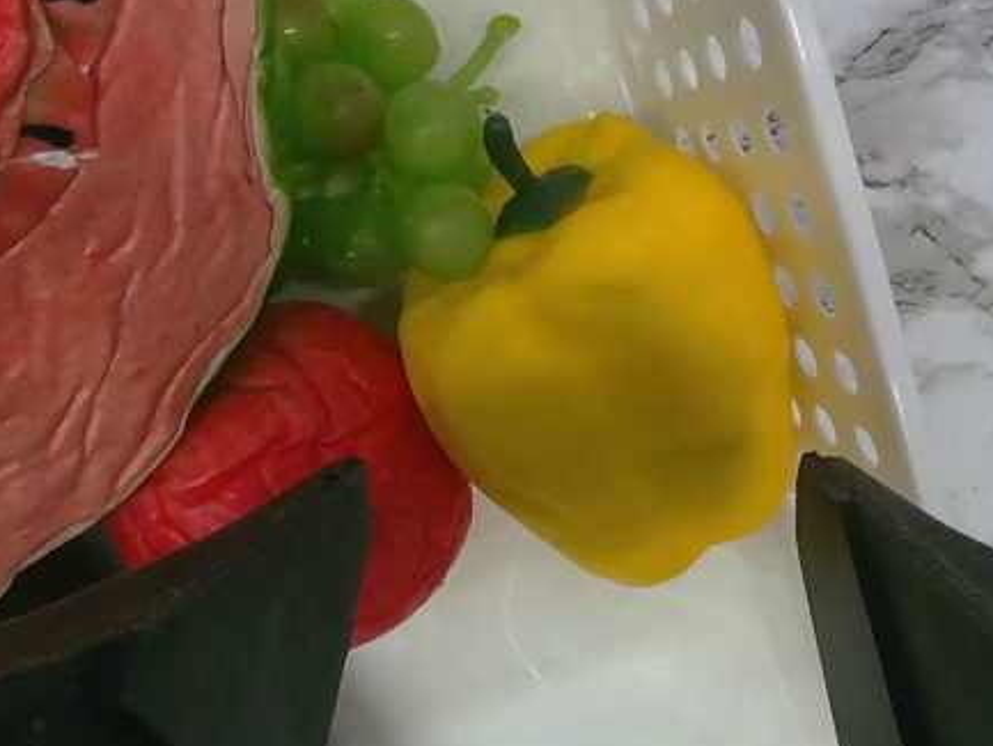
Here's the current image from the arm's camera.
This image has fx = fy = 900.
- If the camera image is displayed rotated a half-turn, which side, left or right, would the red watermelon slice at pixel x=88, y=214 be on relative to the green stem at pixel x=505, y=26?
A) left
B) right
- B
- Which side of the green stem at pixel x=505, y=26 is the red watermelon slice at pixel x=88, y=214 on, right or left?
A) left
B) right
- A
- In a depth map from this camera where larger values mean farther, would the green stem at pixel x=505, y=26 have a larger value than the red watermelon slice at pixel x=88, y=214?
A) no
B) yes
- B
